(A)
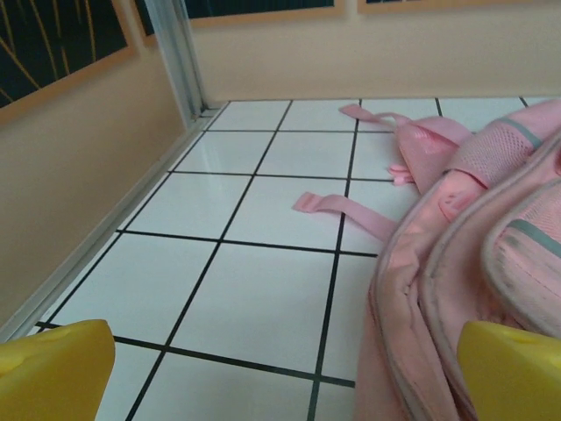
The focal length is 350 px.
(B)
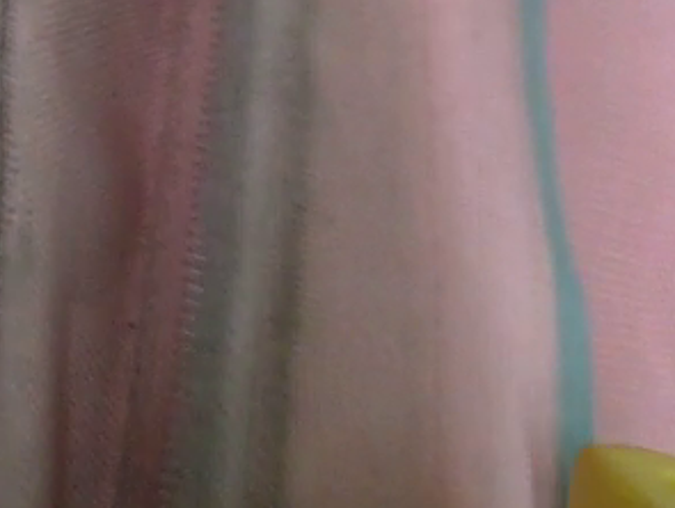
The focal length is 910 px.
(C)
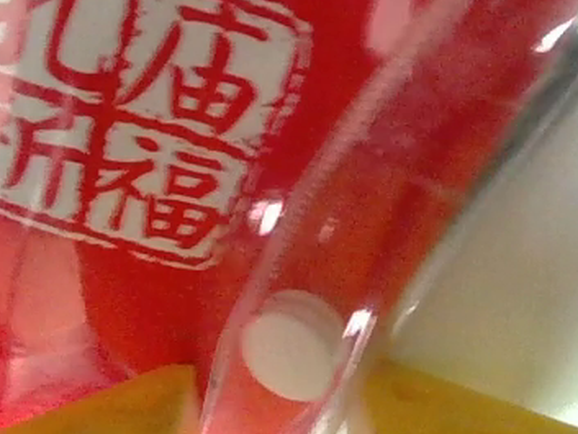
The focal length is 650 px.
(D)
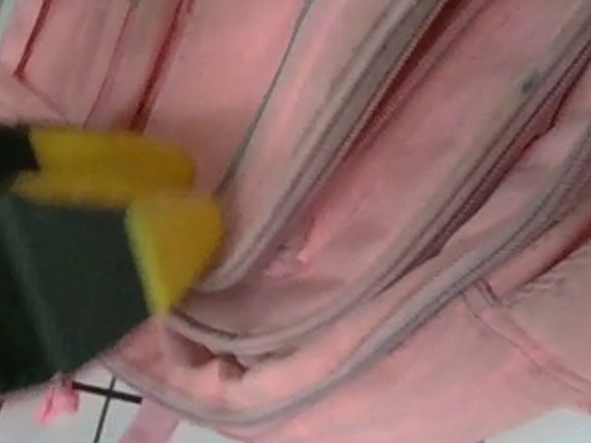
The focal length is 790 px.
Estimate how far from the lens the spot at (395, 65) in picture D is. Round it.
I'd say 24cm.
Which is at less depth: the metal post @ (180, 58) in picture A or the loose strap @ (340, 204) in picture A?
Should be the loose strap.
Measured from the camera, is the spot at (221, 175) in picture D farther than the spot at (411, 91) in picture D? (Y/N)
Y
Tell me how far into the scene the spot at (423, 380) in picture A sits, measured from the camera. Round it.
15cm.
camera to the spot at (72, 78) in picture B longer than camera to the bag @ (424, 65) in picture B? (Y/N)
N
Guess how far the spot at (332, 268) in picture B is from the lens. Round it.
Looks like 10cm.
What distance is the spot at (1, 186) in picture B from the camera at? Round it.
Roughly 8cm from the viewpoint.
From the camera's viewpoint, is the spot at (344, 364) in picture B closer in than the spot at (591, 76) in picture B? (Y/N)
Y
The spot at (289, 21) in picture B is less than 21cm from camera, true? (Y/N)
Y
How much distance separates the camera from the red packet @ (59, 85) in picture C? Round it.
It's roughly 7cm from the lens.
